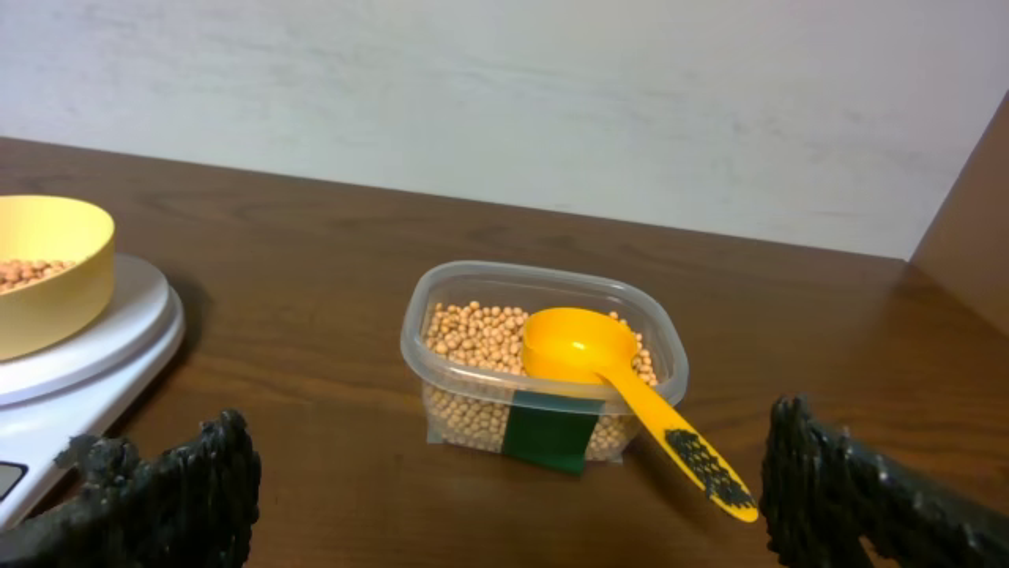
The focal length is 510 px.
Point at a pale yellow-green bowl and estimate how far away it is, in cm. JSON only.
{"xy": [54, 227], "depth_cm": 31.4}
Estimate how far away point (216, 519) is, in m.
0.085
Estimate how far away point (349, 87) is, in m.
0.547
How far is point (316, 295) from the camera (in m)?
0.408
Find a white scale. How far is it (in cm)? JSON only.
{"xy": [71, 385], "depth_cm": 26.9}
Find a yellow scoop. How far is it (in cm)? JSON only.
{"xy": [579, 346], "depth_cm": 28.7}
